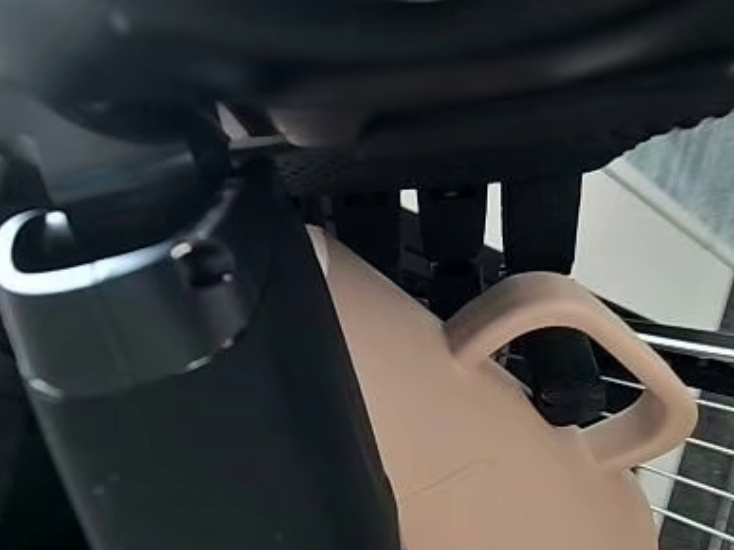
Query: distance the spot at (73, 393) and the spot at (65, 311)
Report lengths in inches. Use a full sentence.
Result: The spot at (65, 311) lies at a distance from the spot at (73, 393) of about 0.3 inches.
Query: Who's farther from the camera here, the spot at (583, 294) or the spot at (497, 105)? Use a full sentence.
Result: In terms of distance to the camera, between the spot at (583, 294) and the spot at (497, 105) the larger belongs to the spot at (583, 294).
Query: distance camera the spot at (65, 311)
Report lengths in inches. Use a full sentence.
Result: The z-distance from the camera to the spot at (65, 311) is 2.0 inches.
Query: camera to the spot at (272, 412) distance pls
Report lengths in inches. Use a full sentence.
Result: The camera depth at the spot at (272, 412) is 2.2 inches.
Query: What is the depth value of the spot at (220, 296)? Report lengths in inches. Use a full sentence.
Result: Looking through the camera, the spot at (220, 296) is about 2.1 inches away.
